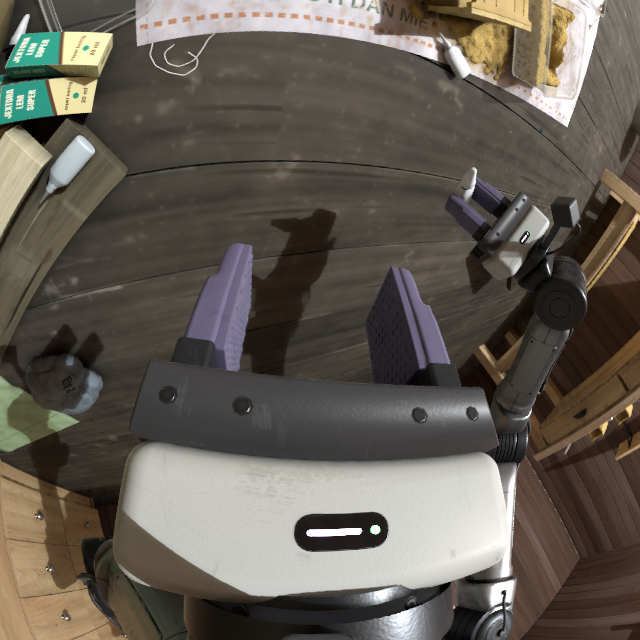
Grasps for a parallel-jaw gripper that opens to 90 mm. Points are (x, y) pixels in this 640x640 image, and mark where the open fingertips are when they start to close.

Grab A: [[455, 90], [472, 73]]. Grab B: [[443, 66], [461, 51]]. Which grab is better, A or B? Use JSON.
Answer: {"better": "B", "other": "misses"}

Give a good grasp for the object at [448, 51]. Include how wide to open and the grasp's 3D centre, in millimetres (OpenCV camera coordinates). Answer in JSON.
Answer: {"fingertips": [[440, 61], [458, 46]], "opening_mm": 50, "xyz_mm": [192, -394, 264]}

